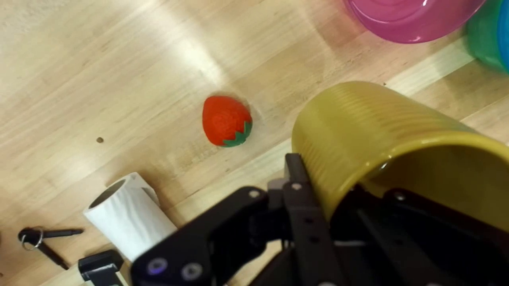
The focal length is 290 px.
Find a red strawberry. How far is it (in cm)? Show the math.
Location: (222, 120)
Edges: (227, 96), (227, 147)
Span in pixels = 147 − 96 = 51 px
True span ≈ 4.6 cm
Depth = focal length × true span ÷ span in pixels = 290 × 4.6 ÷ 51 = 26.2 cm
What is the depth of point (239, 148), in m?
0.307
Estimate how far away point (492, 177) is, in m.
0.132
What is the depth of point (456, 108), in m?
0.300
